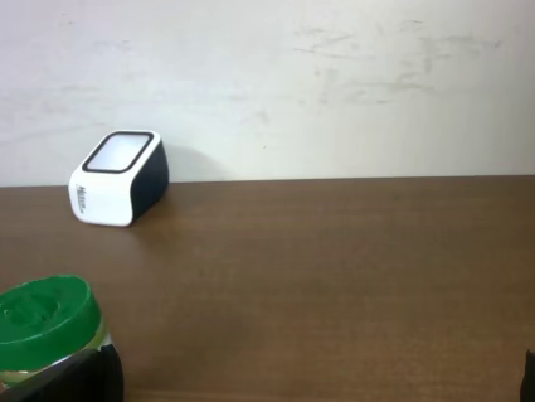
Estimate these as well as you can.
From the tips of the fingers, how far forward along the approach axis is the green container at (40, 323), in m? 0.124 m more.
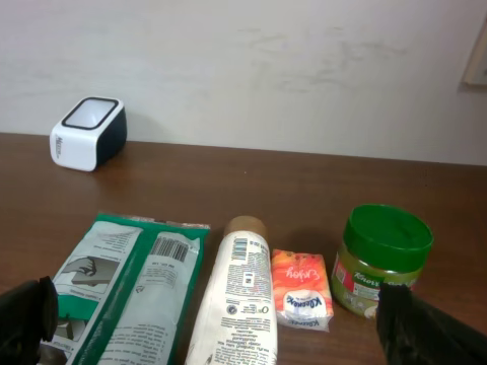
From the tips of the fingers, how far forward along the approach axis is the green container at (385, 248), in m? 0.141 m more.
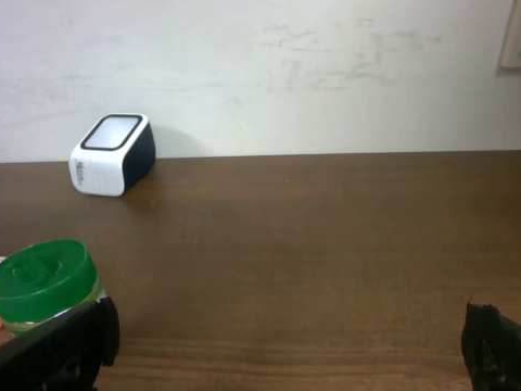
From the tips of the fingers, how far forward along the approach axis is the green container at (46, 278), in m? 0.124 m more.
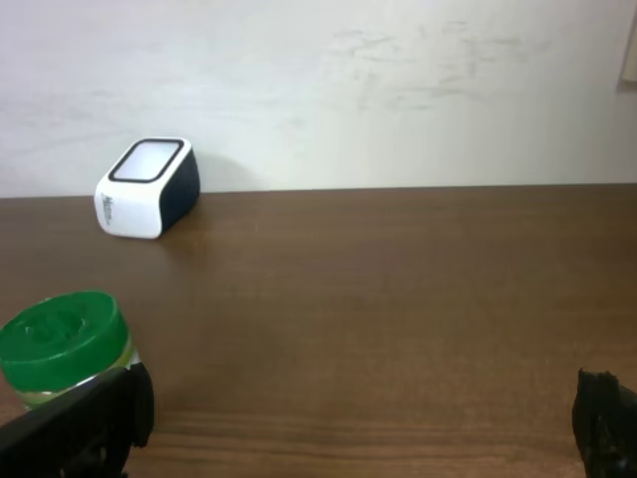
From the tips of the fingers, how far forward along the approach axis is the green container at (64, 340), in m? 0.124 m more.
